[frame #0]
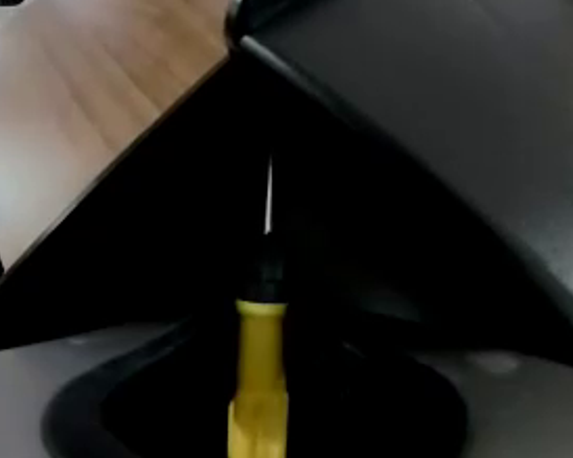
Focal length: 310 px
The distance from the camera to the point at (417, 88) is 6.8 centimeters.
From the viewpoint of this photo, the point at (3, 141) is 15.7 centimeters away.
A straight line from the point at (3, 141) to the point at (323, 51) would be 21.4 centimeters long.
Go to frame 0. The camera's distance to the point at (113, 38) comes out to 17.0 centimeters.
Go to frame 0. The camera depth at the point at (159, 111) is 15.5 centimeters.
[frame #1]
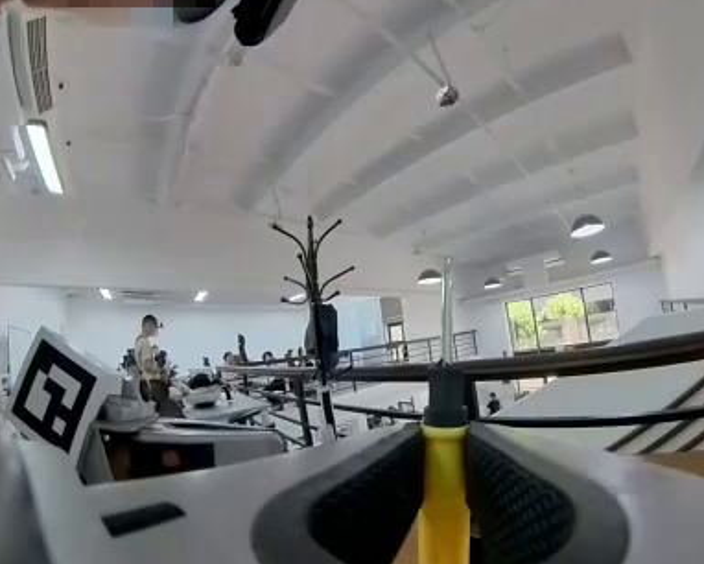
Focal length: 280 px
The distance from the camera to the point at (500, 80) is 247.1 centimeters.
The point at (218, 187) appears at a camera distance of 463.5 centimeters.
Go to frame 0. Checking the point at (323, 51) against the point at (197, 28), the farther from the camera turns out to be the point at (197, 28).
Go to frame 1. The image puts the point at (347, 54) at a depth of 244.3 centimeters.
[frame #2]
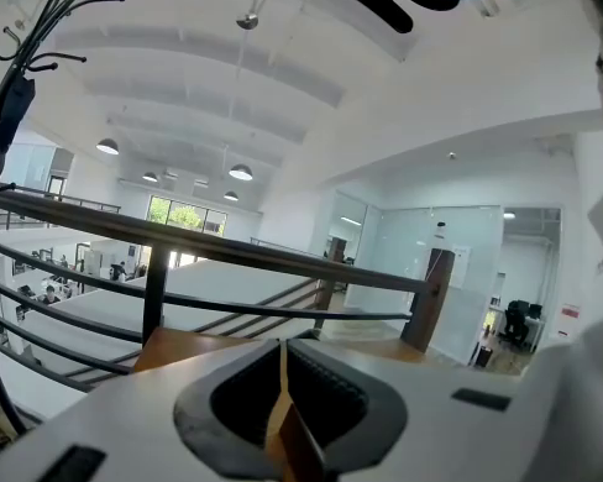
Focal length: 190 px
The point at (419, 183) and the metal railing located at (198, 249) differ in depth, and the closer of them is the metal railing located at (198, 249).
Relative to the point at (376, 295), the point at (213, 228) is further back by 171.2 centimeters.
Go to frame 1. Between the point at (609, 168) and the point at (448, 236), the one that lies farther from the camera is the point at (448, 236).
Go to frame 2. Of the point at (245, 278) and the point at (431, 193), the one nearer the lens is the point at (245, 278).
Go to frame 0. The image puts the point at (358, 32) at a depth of 7.2 centimeters.
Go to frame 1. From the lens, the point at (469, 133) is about 328.7 centimeters away.
